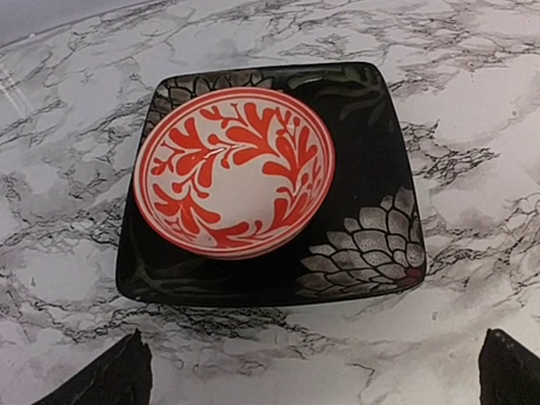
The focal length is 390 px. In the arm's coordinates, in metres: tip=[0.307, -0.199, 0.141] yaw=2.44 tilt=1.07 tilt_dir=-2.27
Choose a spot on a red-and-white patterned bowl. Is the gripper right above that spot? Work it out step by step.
Red-and-white patterned bowl: pixel (235, 172)
Going straight down, the gripper lands at: (316, 386)
Gap right in the image ≈ -0.053 m
Gap up in the image ≈ 0.136 m
Image right, in the arm's axes = (cos(yaw), sin(yaw)) = (cos(2.44), sin(2.44)) = (-0.764, 0.645)
Image up, in the arm's axes = (-sin(yaw), cos(yaw)) = (-0.645, -0.764)
Move = gap right × image right + gap up × image up = -0.053 × (-0.764, 0.645) + 0.136 × (-0.645, -0.764) = (-0.047, -0.138) m
New position = tip + move = (0.307, -0.199) + (-0.047, -0.138) = (0.260, -0.337) m
Distance to move = √((-0.047)² + (-0.138)²) = 0.146 m
Lined up (within 0.02 m)? 0.146 ≥ 0.02, so no
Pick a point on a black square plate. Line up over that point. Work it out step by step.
Black square plate: pixel (362, 248)
Going straight down, the gripper lands at: (316, 386)
Gap right in the image ≈ 0.030 m
Gap up in the image ≈ 0.084 m
Image right, in the arm's axes = (cos(yaw), sin(yaw)) = (cos(2.44), sin(2.44)) = (-0.764, 0.645)
Image up, in the arm's axes = (-sin(yaw), cos(yaw)) = (-0.645, -0.764)
Move = gap right × image right + gap up × image up = 0.030 × (-0.764, 0.645) + 0.084 × (-0.645, -0.764) = (-0.077, -0.045) m
New position = tip + move = (0.307, -0.199) + (-0.077, -0.045) = (0.230, -0.244) m
Distance to move = √((-0.077)² + (-0.045)²) = 0.089 m
Lined up before the move (within 0.02 m)? 0.089 ≥ 0.02, so no
